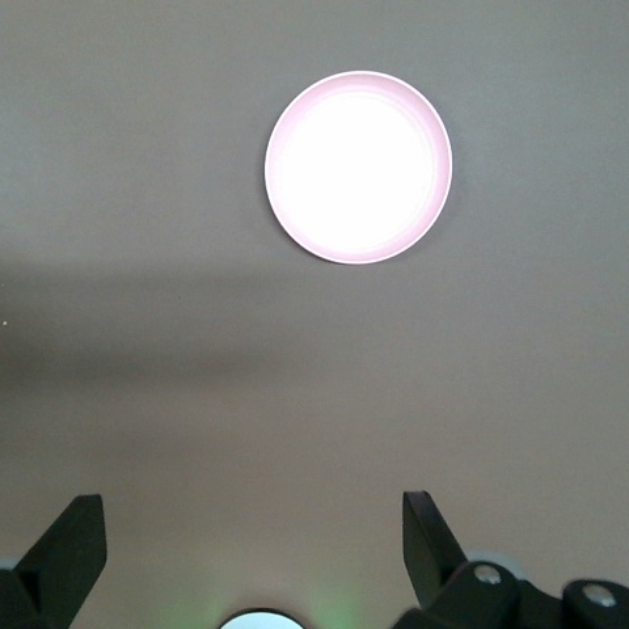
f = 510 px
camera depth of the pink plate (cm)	54.8
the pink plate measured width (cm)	19.8
